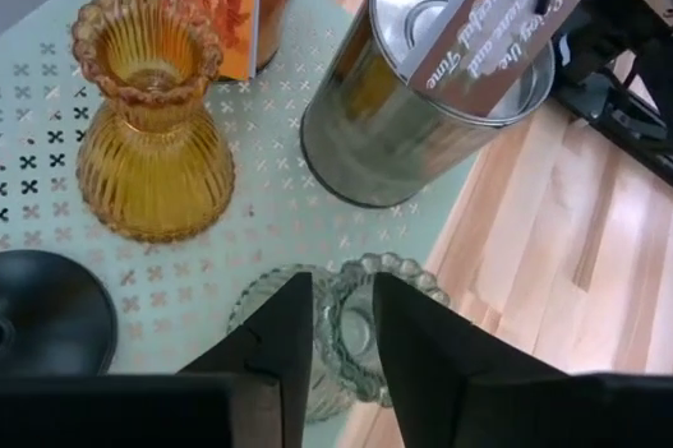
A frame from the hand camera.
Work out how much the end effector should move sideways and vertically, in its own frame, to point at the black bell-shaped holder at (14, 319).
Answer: left by 11.6 centimeters and down by 2.8 centimeters
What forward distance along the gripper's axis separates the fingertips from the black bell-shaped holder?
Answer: 2.9 centimeters
